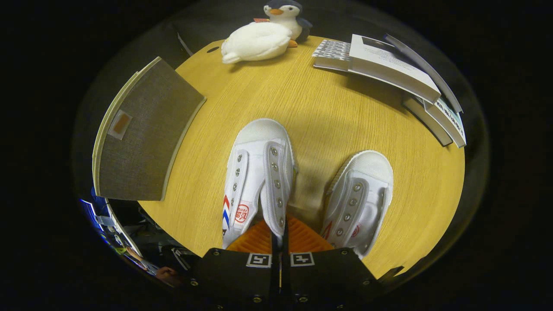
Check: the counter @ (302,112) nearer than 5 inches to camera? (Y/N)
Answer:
N.
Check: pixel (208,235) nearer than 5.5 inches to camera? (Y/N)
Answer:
N.
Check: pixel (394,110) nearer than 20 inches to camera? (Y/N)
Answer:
Y.
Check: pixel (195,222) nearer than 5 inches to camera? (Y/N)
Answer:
N.
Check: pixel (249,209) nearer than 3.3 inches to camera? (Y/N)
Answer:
N.
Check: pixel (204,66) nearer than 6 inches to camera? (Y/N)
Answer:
N.
